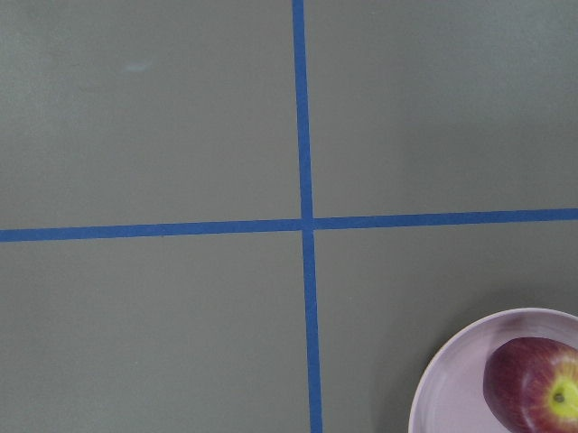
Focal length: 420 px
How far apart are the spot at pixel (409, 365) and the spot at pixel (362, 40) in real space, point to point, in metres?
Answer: 0.287
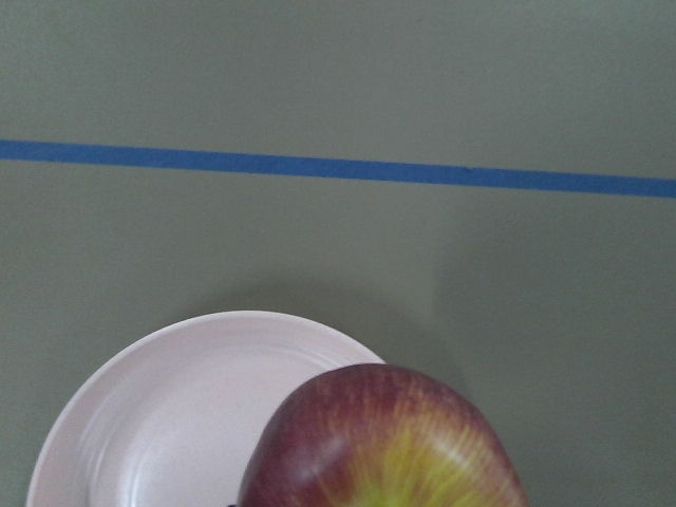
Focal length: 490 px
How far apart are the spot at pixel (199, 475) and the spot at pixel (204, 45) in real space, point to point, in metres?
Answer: 0.226
